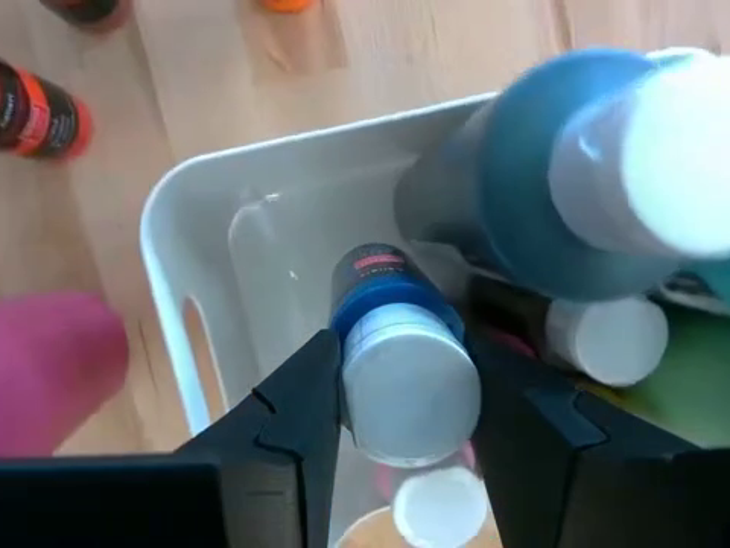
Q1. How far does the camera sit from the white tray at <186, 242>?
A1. Around 17.1 cm.

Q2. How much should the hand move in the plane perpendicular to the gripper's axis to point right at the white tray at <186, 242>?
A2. Left by 7.3 cm / up by 0.4 cm.

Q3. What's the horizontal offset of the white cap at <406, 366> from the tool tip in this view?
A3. Left by 0.3 cm.

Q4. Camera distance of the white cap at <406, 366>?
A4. Around 8.9 cm.

